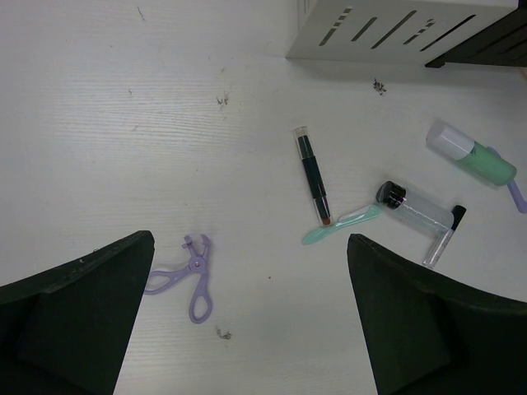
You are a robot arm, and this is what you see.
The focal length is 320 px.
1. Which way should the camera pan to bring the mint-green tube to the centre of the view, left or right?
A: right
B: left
A
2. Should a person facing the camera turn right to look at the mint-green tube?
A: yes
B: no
B
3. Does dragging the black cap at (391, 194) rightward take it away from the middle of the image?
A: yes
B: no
A
